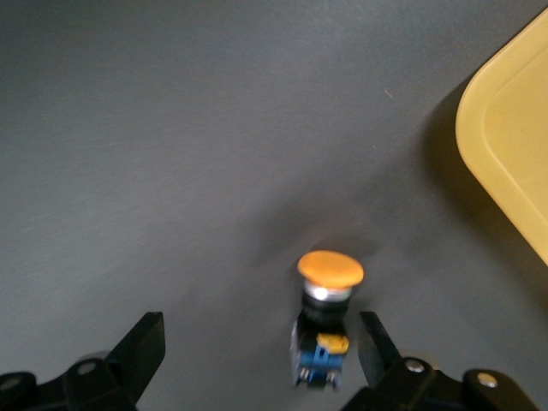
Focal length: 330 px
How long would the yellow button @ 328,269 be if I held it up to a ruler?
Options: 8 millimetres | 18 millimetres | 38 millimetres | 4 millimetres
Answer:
38 millimetres
